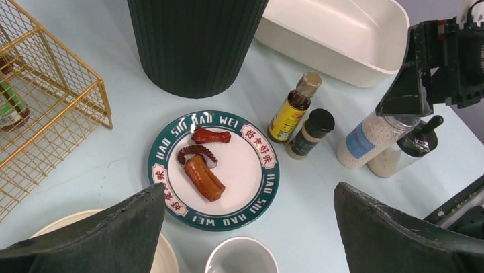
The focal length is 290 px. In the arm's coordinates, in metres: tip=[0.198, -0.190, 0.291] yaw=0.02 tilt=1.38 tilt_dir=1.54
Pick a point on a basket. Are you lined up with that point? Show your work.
Basket: pixel (12, 157)
Spot straight below the gripper: (208, 254)
Gap right in the image: about -0.216 m
Gap up in the image: about 0.091 m
Image right, in the arm's axes = (cos(yaw), sin(yaw)) = (cos(0.02), sin(0.02)) = (1.000, 0.020)
Image up, in the arm's axes = (-sin(yaw), cos(yaw)) = (-0.020, 1.000)
Move = gap right * image right + gap up * image up = -0.216 * (1.000, 0.020) + 0.091 * (-0.020, 1.000) = (-0.218, 0.087) m
New position = tip + move = (0.198, -0.190) + (-0.218, 0.087) = (-0.020, -0.103) m
Length of the move = sqrt((-0.218)^2 + 0.087^2) = 0.235 m
Lined up (within 0.02 m)? 0.235 >= 0.02, so no
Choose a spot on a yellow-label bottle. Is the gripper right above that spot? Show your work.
Yellow-label bottle: pixel (284, 122)
Spot straight below the gripper: (208, 254)
Gap right in the image: about 0.111 m
Gap up in the image: about 0.213 m
Image right, in the arm's axes = (cos(yaw), sin(yaw)) = (cos(0.02), sin(0.02)) = (1.000, 0.020)
Image up, in the arm's axes = (-sin(yaw), cos(yaw)) = (-0.020, 1.000)
Move = gap right * image right + gap up * image up = 0.111 * (1.000, 0.020) + 0.213 * (-0.020, 1.000) = (0.107, 0.215) m
New position = tip + move = (0.198, -0.190) + (0.107, 0.215) = (0.305, 0.025) m
Length of the move = sqrt(0.107^2 + 0.215^2) = 0.240 m
Lined up (within 0.02 m)? 0.240 >= 0.02, so no
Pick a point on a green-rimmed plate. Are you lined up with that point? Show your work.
Green-rimmed plate: pixel (247, 171)
Spot straight below the gripper: (208, 254)
Gap right in the image: about 0.063 m
Gap up in the image: about 0.147 m
Image right, in the arm's axes = (cos(yaw), sin(yaw)) = (cos(0.02), sin(0.02)) = (1.000, 0.020)
Image up, in the arm's axes = (-sin(yaw), cos(yaw)) = (-0.020, 1.000)
Move = gap right * image right + gap up * image up = 0.063 * (1.000, 0.020) + 0.147 * (-0.020, 1.000) = (0.060, 0.148) m
New position = tip + move = (0.198, -0.190) + (0.060, 0.148) = (0.258, -0.042) m
Length of the move = sqrt(0.060^2 + 0.148^2) = 0.160 m
Lined up (within 0.02 m)? 0.160 >= 0.02, so no
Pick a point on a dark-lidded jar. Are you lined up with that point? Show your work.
Dark-lidded jar: pixel (318, 126)
Spot straight below the gripper: (208, 254)
Gap right in the image: about 0.147 m
Gap up in the image: about 0.185 m
Image right, in the arm's axes = (cos(yaw), sin(yaw)) = (cos(0.02), sin(0.02)) = (1.000, 0.020)
Image up, in the arm's axes = (-sin(yaw), cos(yaw)) = (-0.020, 1.000)
Move = gap right * image right + gap up * image up = 0.147 * (1.000, 0.020) + 0.185 * (-0.020, 1.000) = (0.143, 0.188) m
New position = tip + move = (0.198, -0.190) + (0.143, 0.188) = (0.341, -0.002) m
Length of the move = sqrt(0.143^2 + 0.188^2) = 0.236 m
Lined up (within 0.02 m)? 0.236 >= 0.02, so no
